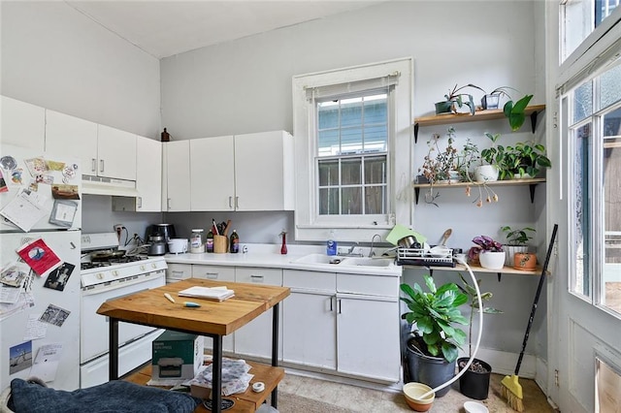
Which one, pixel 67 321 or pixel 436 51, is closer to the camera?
pixel 67 321

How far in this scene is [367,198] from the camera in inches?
117

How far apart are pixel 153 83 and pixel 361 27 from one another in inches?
101

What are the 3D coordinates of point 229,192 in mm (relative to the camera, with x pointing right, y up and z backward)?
(-834, 145, -3078)

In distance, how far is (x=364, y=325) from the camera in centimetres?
229

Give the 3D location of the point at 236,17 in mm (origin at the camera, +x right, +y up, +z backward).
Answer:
(-757, 1924, -3051)

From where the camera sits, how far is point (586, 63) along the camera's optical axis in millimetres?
1720

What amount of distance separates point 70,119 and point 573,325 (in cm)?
393

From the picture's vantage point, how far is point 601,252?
167cm

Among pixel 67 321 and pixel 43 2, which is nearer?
pixel 67 321

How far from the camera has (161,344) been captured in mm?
1473

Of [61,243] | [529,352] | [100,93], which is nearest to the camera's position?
[61,243]

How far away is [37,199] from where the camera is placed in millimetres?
1896

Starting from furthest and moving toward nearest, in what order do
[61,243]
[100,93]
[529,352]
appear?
[100,93] → [529,352] → [61,243]

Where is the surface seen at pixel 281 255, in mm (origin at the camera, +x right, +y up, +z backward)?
(-294, -503, -3068)

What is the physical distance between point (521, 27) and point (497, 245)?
71.1 inches

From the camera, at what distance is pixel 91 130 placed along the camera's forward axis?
2.60m

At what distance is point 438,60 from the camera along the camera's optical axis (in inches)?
106

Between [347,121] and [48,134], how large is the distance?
2.51 m

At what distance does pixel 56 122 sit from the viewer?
2328 mm

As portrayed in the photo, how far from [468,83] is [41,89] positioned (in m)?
3.71

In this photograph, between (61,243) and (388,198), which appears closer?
(61,243)

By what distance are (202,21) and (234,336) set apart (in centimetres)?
314
